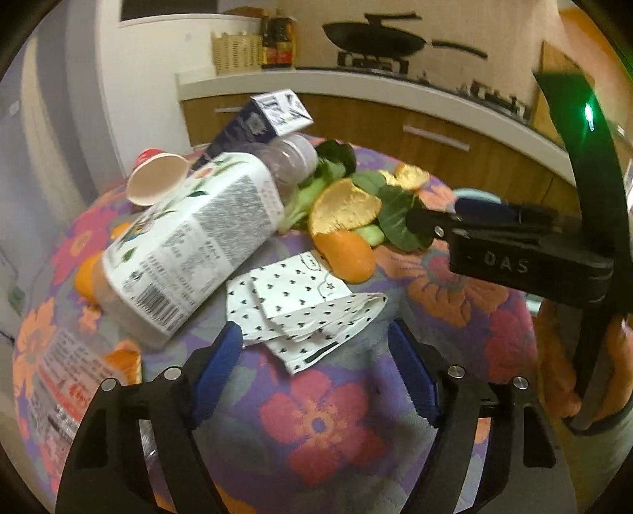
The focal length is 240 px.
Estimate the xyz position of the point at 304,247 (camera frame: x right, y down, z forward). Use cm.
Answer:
(-1.0, -1.2, 19.4)

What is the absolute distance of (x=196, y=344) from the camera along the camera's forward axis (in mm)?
136

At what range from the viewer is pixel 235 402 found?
4.51 inches

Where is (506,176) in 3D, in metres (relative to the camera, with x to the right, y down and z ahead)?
(0.411, -0.184, 0.383)

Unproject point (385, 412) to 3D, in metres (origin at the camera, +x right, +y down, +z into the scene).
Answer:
(0.038, 0.083, 0.112)

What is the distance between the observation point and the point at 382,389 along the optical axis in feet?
0.398

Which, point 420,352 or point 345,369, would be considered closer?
point 420,352

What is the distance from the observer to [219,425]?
104 mm

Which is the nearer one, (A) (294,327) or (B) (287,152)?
(A) (294,327)

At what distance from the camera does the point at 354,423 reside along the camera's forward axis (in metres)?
0.109

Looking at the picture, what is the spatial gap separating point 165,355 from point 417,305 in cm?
17.5

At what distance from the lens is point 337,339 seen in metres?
0.127

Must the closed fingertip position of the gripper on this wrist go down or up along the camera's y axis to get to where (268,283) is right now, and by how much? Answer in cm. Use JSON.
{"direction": "up", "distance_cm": 2.1}

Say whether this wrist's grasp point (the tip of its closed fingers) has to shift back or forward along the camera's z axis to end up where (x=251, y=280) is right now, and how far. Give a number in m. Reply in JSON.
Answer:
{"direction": "forward", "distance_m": 0.033}

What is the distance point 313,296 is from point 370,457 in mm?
104

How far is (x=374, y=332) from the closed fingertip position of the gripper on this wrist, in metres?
0.041

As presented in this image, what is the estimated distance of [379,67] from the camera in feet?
1.758

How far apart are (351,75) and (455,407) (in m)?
0.517

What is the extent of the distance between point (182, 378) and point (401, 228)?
18.3cm

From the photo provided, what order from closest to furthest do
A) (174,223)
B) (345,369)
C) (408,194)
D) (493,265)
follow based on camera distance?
(493,265) < (174,223) < (345,369) < (408,194)

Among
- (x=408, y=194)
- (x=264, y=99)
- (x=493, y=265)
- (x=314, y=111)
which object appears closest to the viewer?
(x=493, y=265)

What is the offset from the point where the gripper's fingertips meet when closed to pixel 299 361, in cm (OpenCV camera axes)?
(-0.9, 1.7, -1.2)

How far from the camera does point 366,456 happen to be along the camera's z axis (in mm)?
95

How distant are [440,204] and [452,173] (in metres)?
0.287

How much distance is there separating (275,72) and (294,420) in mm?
589

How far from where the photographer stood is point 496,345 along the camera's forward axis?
0.436 ft

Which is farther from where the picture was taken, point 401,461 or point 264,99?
point 264,99
